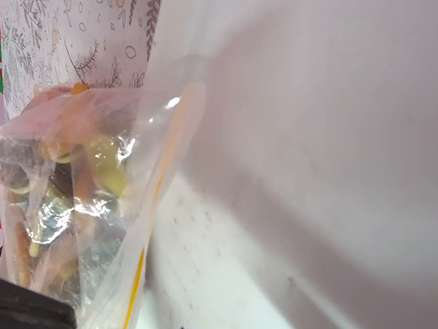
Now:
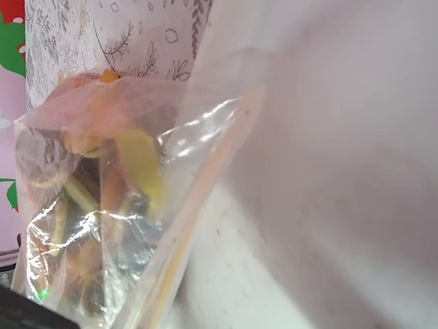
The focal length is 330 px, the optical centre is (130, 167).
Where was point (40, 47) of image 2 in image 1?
[16, 63]
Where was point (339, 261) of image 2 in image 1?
[262, 231]
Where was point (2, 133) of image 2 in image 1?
out of view
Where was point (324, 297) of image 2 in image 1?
[254, 262]
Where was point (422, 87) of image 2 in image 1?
[302, 89]
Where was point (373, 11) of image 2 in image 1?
[268, 32]
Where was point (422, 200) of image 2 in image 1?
[309, 174]
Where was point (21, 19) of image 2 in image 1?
out of view
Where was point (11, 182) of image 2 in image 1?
out of view
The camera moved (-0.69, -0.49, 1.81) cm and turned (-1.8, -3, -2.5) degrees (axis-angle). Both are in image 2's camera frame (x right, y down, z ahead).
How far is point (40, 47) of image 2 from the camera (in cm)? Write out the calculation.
Match in image 1: (16, 63)
Lens distortion: small, but non-square pixels can throw off triangulation
Estimated depth ≈ 39.8 cm
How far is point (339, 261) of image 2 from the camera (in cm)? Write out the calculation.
Match in image 1: (262, 231)
Lens distortion: small, but non-square pixels can throw off triangulation
Estimated depth ≈ 8.2 cm
